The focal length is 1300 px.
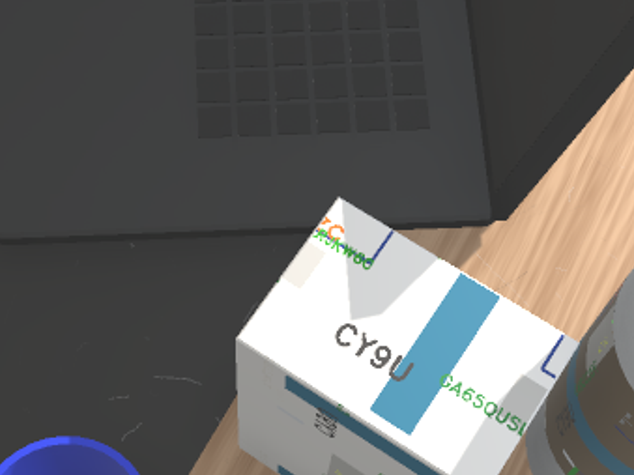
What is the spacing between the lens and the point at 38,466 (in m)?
0.50

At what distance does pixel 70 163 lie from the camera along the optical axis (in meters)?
0.61

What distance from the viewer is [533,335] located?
44.2 cm

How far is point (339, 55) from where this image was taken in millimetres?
641

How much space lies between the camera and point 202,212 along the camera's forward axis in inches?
23.81

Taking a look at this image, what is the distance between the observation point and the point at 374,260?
17.72 inches

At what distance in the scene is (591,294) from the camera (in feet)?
2.00

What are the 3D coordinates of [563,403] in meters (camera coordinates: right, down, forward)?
(0.096, 0.065, 0.511)

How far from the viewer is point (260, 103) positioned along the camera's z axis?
2.064 feet

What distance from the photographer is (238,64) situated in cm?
63.6
